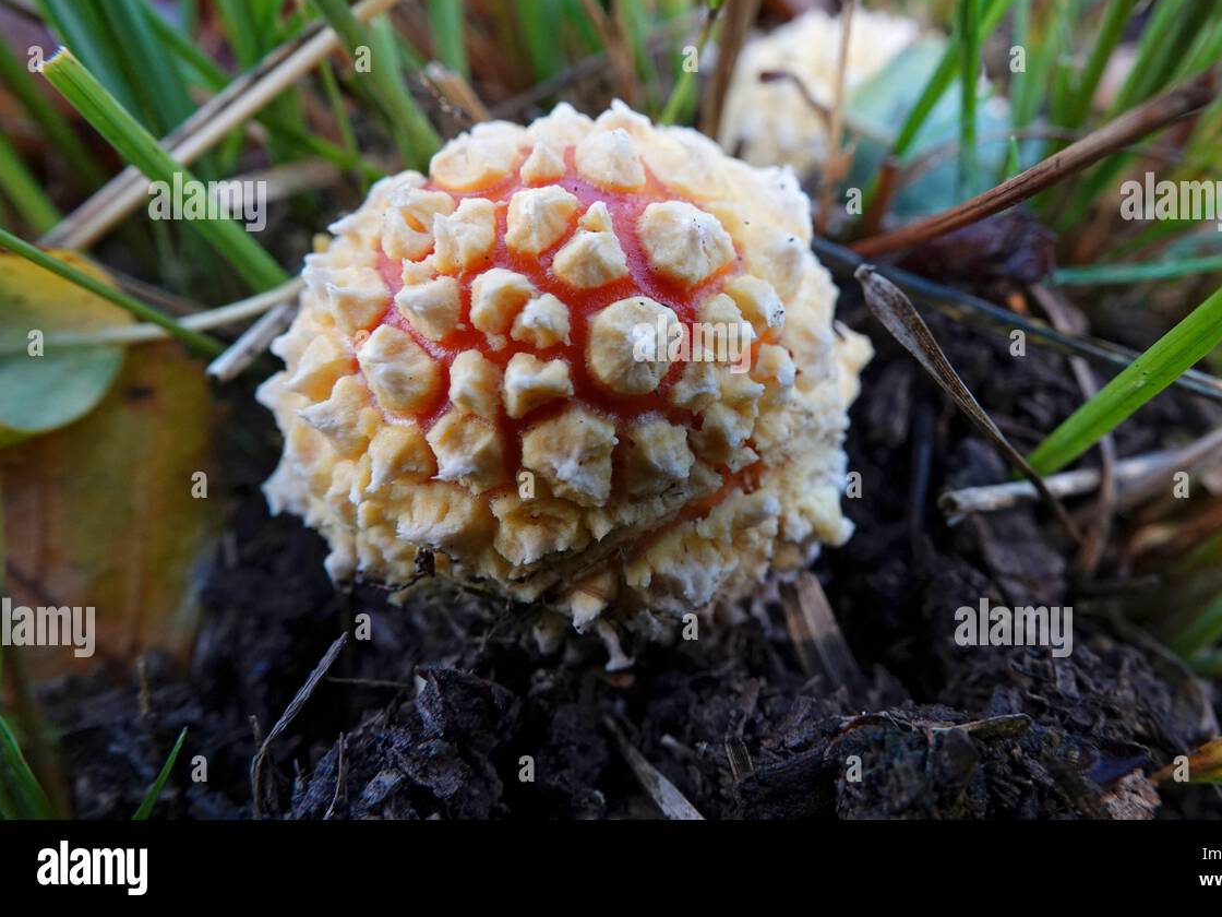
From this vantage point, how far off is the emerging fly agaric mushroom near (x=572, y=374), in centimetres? 8.2 centimetres
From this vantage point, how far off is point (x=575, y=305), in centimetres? 8.3 centimetres
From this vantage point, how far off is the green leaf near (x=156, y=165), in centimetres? 9.6 centimetres
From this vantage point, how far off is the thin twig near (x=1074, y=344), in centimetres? 10.7 centimetres
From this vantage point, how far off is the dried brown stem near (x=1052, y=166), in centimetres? 9.2 centimetres
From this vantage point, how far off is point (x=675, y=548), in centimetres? 9.0 centimetres
